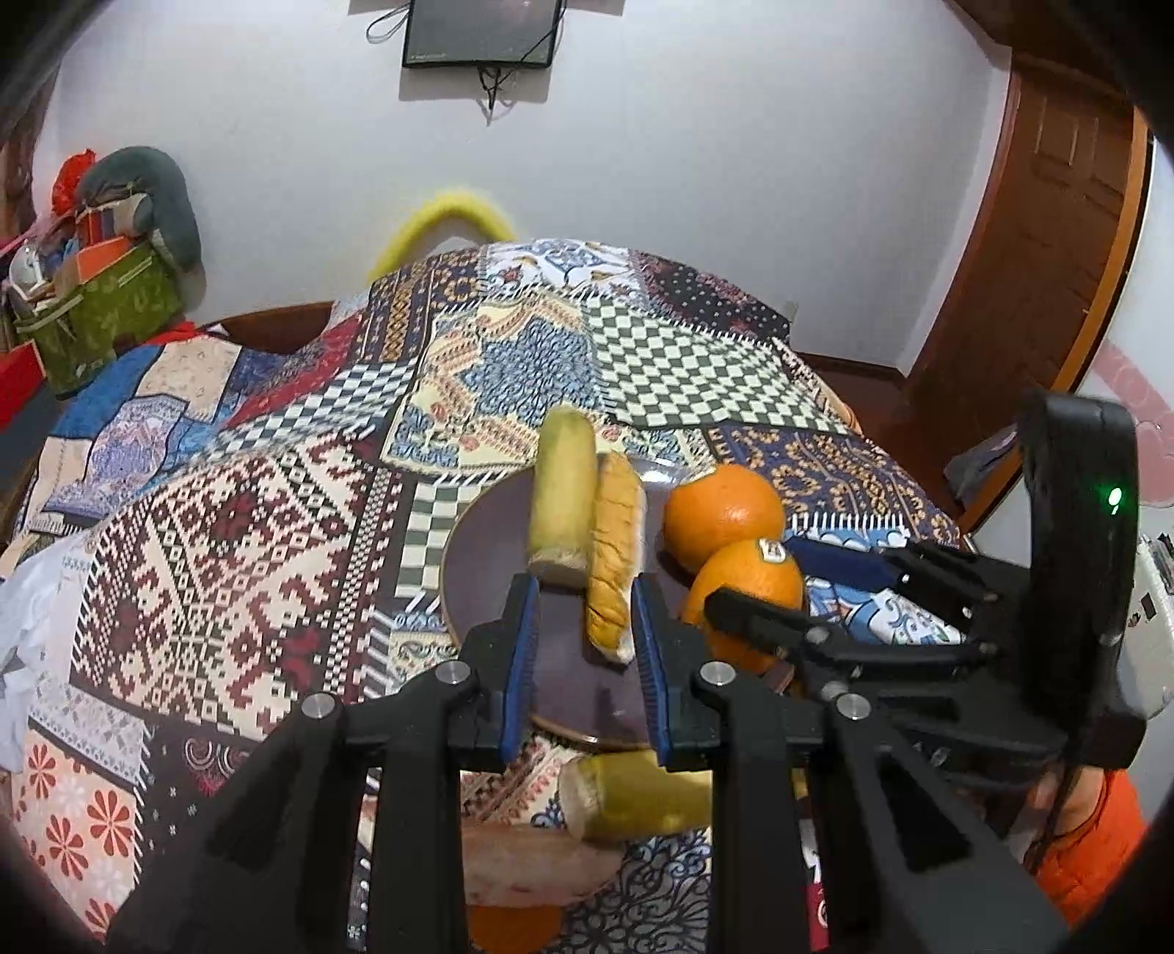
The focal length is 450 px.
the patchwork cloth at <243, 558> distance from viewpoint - 18.9 centimetres.
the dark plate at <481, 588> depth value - 21.1 centimetres.
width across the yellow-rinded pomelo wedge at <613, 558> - 2.4 centimetres.
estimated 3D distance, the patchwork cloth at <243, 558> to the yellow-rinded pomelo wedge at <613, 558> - 19.8 centimetres.
